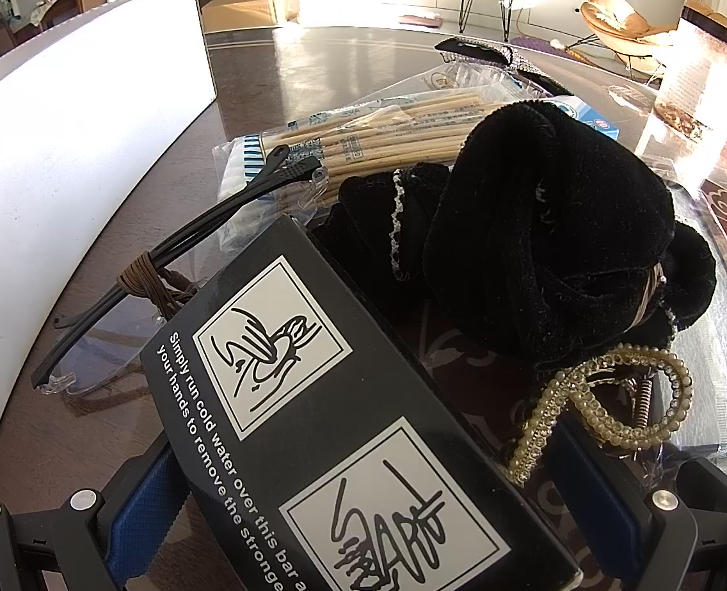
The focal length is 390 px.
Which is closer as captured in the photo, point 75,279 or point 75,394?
point 75,394

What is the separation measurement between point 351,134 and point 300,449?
109mm

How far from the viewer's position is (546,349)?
0.066m

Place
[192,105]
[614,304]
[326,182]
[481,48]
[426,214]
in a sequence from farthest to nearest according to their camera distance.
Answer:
1. [192,105]
2. [481,48]
3. [326,182]
4. [426,214]
5. [614,304]

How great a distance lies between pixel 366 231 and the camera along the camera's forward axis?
0.100 m

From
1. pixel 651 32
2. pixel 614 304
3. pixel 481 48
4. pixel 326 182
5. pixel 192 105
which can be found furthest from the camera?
pixel 651 32

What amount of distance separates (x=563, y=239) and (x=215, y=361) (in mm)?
76

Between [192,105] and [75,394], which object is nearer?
[75,394]

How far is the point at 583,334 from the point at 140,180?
21.1 cm

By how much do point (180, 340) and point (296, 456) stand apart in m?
0.044

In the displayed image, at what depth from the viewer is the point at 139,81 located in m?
0.153

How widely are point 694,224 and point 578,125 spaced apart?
145 mm

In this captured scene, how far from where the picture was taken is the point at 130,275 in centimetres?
10.3

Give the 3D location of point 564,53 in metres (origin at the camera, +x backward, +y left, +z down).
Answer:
(-1.318, -0.885, -1.073)

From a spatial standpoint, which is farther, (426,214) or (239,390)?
(426,214)

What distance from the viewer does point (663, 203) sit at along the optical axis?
6.4 cm

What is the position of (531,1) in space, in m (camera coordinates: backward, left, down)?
(-1.377, -0.811, -1.438)

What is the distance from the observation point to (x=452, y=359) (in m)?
0.116

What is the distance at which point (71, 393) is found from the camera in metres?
0.117

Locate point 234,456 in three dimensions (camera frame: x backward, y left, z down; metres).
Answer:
(-0.072, 0.026, 0.033)

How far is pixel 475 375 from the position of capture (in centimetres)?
11.2

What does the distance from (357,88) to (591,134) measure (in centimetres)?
20.2

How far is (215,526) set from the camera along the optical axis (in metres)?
0.067
